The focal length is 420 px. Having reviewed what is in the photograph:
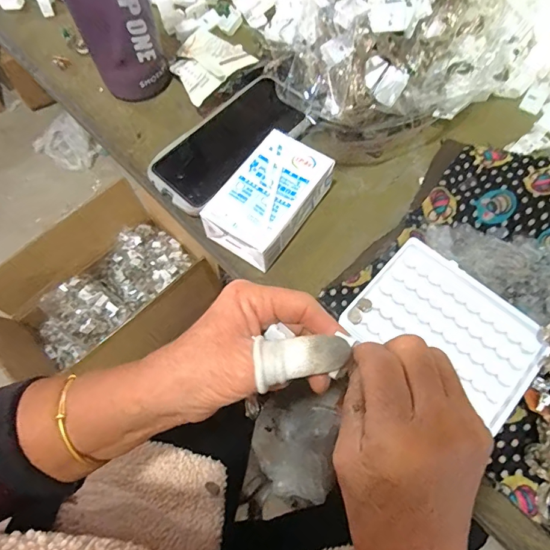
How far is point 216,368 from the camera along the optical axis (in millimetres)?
234

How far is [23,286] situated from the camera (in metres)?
0.890

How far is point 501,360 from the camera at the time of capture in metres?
0.305

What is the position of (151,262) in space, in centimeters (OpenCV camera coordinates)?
(-27.8, -2.9, 94.9)

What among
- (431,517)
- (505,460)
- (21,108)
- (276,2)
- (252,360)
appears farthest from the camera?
(21,108)

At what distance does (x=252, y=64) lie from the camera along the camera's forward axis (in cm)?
43.8

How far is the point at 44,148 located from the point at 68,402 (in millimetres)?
1283

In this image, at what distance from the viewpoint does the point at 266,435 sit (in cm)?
82.4

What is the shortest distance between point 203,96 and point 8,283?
672 millimetres

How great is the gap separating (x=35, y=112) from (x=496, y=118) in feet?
4.881

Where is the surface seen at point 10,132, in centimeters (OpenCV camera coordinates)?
(-87.2, -47.0, 139.2)

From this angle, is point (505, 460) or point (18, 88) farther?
point (18, 88)

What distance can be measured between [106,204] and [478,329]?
31.69 inches

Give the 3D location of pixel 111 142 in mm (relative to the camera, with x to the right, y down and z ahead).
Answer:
(-169, -137, 437)

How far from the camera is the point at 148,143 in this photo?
42.8 cm

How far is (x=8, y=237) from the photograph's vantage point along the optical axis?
1.275 metres

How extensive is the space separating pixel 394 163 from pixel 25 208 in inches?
48.55

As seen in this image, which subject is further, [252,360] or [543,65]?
[543,65]

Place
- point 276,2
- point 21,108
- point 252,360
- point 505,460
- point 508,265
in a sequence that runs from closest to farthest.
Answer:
point 252,360 < point 505,460 < point 508,265 < point 276,2 < point 21,108

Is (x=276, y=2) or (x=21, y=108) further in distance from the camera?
(x=21, y=108)

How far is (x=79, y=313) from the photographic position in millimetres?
865

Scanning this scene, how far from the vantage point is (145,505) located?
1.195ft

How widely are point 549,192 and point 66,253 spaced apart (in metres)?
0.884
